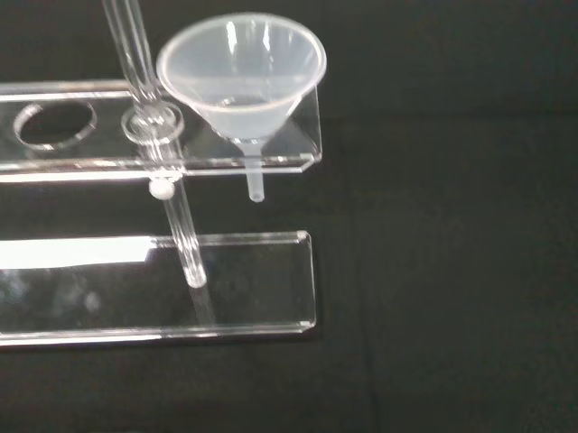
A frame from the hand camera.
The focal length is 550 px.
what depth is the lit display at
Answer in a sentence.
I can't answer that: there isn't a lit display in the photo.

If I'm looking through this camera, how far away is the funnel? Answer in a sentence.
It's 333 millimetres away.

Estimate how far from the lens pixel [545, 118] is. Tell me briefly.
Looks like 606 millimetres.

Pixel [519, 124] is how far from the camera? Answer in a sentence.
It's about 600 millimetres away.

